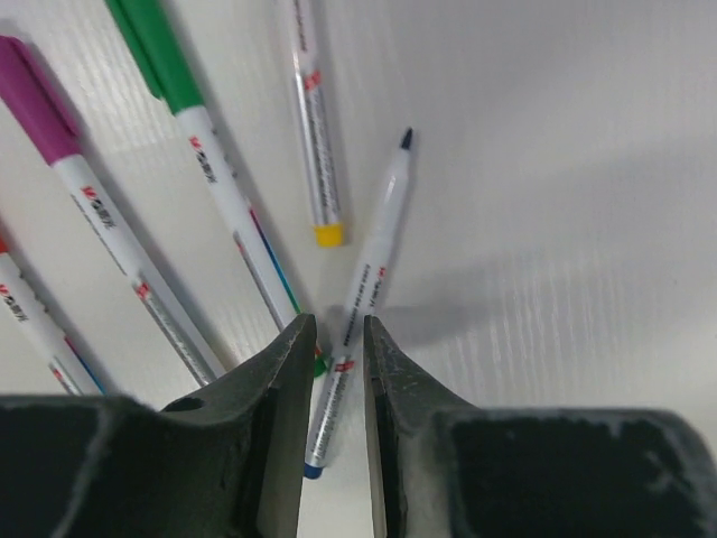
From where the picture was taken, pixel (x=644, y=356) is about 0.160m away.
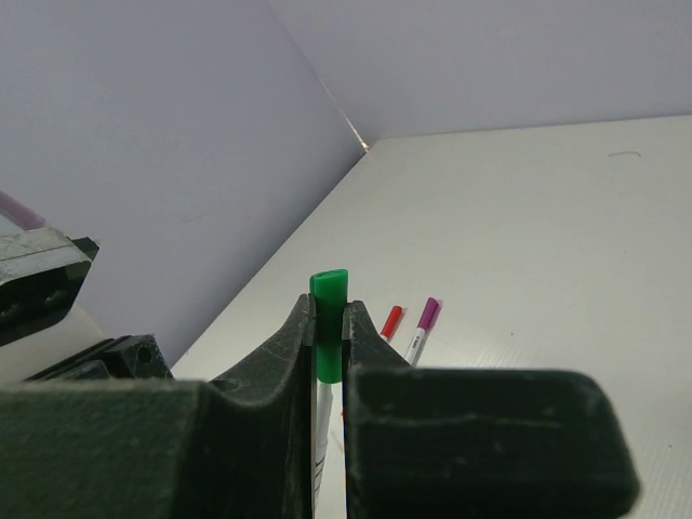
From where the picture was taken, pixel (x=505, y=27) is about 0.540m away.
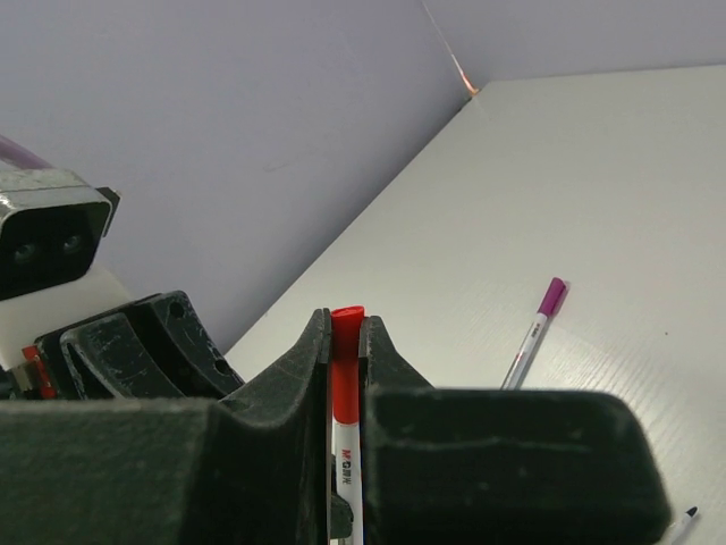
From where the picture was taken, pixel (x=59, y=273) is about 0.173m away.
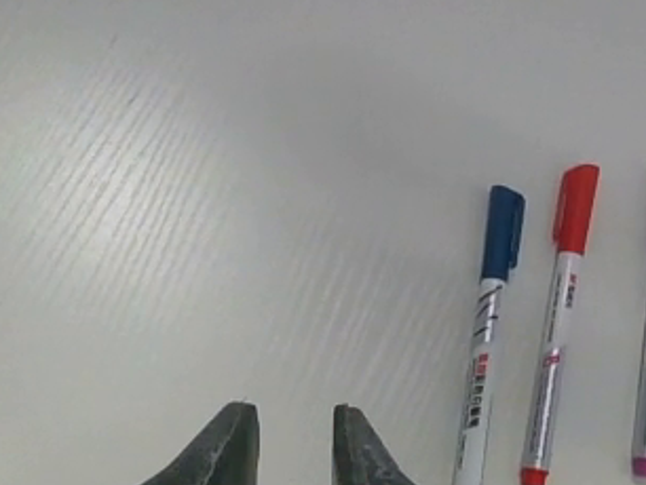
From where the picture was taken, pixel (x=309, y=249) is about 0.332m away.
